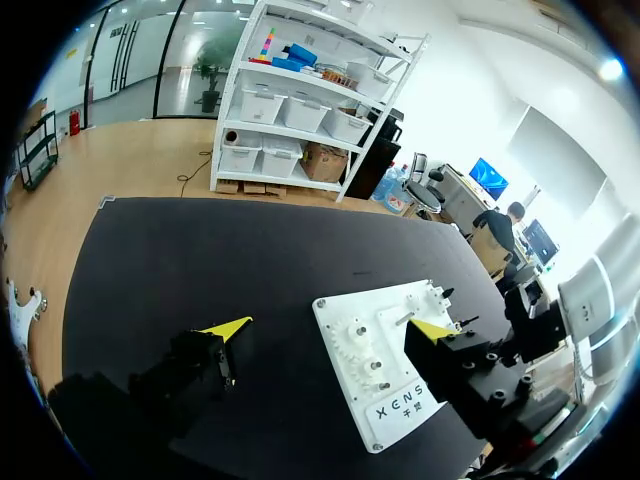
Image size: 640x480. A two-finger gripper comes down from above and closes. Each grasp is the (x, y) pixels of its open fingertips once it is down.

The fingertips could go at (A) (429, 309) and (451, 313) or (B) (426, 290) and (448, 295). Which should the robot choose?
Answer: B

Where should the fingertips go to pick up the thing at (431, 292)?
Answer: [[432, 281], [452, 314]]

